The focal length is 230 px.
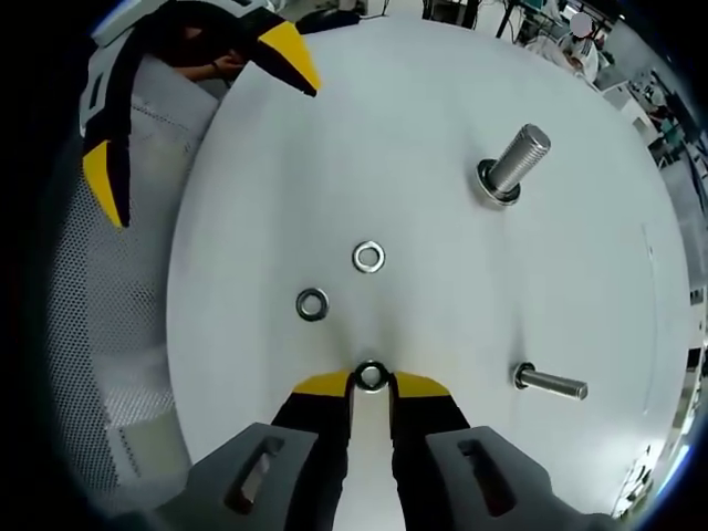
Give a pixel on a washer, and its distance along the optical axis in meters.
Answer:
[371, 375], 0.117 meters

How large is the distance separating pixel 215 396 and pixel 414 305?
0.462 feet

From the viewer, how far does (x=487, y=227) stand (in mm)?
135

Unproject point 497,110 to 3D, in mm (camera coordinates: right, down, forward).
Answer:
(133, -159, 162)

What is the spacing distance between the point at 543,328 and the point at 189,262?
0.250 m

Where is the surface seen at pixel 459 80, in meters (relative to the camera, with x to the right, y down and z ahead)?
(0.104, -0.203, 0.172)

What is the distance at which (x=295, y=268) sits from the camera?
132mm

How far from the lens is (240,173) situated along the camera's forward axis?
5.80 inches

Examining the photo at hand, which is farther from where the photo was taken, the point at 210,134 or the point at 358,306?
the point at 210,134

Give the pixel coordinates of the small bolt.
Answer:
(550, 382)

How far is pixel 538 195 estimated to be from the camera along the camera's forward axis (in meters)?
0.141

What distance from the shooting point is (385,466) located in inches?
4.16

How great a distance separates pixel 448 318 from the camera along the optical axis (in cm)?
12.4

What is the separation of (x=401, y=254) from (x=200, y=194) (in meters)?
0.158

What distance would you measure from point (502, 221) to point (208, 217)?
20.7 centimetres

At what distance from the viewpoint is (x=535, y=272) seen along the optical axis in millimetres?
129

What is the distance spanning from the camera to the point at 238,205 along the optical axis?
0.142 m

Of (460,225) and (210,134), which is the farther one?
(210,134)
